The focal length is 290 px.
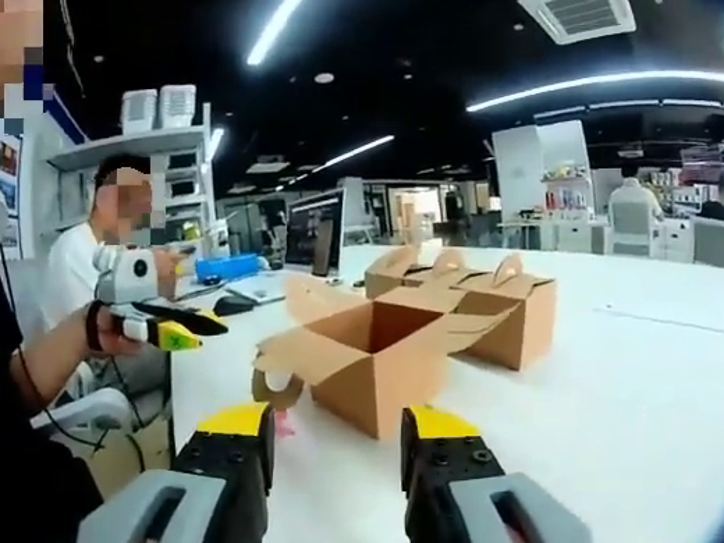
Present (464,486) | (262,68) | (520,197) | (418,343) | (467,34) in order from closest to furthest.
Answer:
(464,486) < (418,343) < (467,34) < (262,68) < (520,197)

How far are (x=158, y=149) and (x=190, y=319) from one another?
2.55 m

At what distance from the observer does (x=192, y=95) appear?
6.028 feet

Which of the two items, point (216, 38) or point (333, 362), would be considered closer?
point (333, 362)

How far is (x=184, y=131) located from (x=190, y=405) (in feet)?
7.37

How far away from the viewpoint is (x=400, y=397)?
220 millimetres

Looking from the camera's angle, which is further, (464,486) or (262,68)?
(262,68)

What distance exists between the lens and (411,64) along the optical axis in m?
2.72

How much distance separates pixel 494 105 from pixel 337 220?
428.2 centimetres

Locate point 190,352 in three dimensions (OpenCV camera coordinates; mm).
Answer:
(-275, 133, 404)

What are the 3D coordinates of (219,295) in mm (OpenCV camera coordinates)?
(-429, 74, 811)

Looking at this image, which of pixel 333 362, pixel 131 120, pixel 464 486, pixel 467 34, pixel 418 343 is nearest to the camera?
pixel 464 486

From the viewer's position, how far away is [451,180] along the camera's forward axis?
533.7 centimetres

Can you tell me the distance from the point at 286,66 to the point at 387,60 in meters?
1.11

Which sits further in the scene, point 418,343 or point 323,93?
point 323,93

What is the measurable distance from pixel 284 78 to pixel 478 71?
7.627 feet

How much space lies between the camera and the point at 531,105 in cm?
353.2

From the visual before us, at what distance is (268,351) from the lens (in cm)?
21.9

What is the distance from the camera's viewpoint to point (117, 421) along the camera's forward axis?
1.094 feet

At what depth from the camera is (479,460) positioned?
2.67 inches

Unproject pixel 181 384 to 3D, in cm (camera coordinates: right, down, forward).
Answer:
(-22.6, 14.6, 30.2)

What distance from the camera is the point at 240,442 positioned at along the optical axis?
7.2cm

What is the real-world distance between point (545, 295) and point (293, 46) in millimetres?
3066
